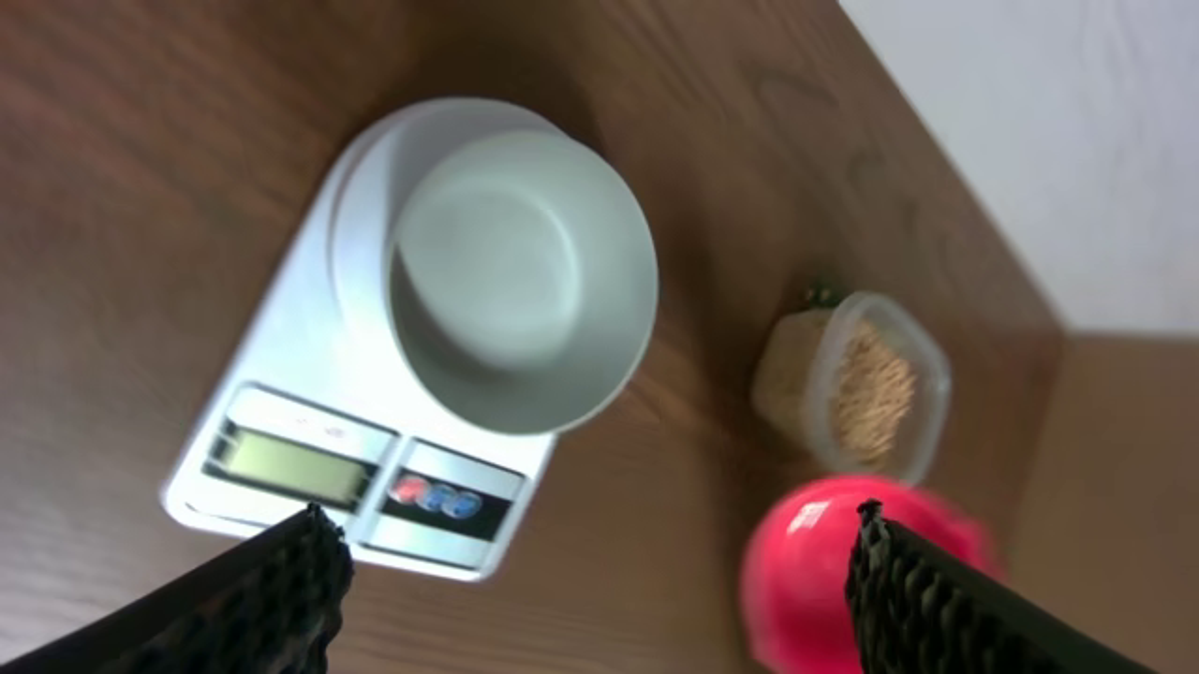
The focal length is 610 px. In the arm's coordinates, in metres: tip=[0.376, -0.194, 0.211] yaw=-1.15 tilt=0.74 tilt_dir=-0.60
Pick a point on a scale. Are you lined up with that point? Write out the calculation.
Scale: at (326, 431)
Where the gripper would land if it went straight down: (308, 383)
Gap right in the picture ≈ 0.007 m
Gap up in the picture ≈ -0.022 m
Picture right, in the arm's axes = (cos(yaw), sin(yaw)) = (cos(-1.15), sin(-1.15)) = (0.408, -0.913)
Picture up, in the arm's axes = (-sin(yaw), cos(yaw)) = (0.913, 0.408)
Move = gap right · picture right + gap up · picture up = 0.007 · (0.408, -0.913) + (-0.022) · (0.913, 0.408) = (-0.017, -0.015) m
Target = tip + move = (0.376, -0.194) + (-0.017, -0.015) = (0.359, -0.209) m
Length of the move = √((-0.017)² + (-0.015)²) = 0.023 m
Lined up (within 0.02 m)? 0.023 ≥ 0.02, so no
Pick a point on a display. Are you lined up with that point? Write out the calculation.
Display: at (272, 461)
Where the gripper would land if it went straight down: (308, 383)
Gap right in the picture ≈ -0.013 m
Gap up in the picture ≈ -0.032 m
Picture right, in the arm's axes = (cos(yaw), sin(yaw)) = (cos(-1.15), sin(-1.15)) = (0.408, -0.913)
Picture up, in the arm's axes = (-sin(yaw), cos(yaw)) = (0.913, 0.408)
Move = gap right · picture right + gap up · picture up = -0.013 · (0.408, -0.913) + (-0.032) · (0.913, 0.408) = (-0.035, -0.001) m
Target = tip + move = (0.376, -0.194) + (-0.035, -0.001) = (0.341, -0.195) m
Length of the move = √((-0.035)² + (-0.001)²) = 0.035 m
Lined up (within 0.02 m)? 0.035 ≥ 0.02, so no
